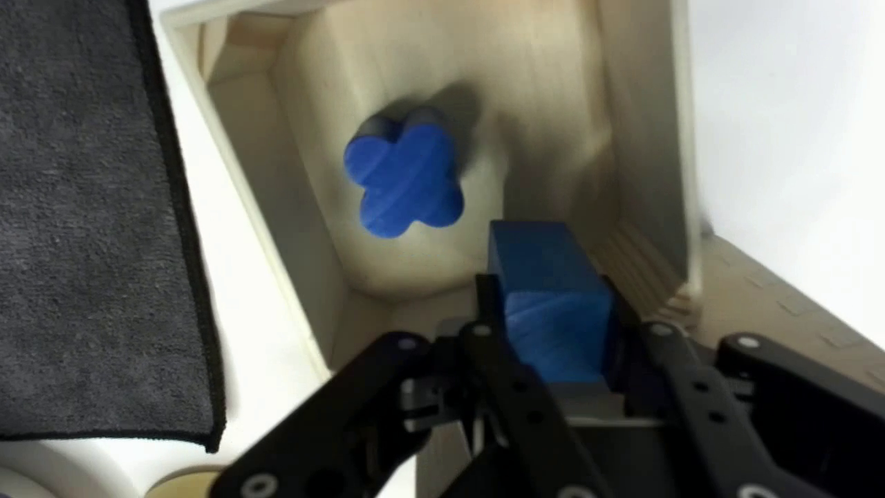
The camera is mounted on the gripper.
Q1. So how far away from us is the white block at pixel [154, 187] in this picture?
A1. can't see any white block

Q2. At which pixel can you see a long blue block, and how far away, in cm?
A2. [552, 338], 14.6 centimetres

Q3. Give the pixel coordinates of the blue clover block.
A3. [404, 176]

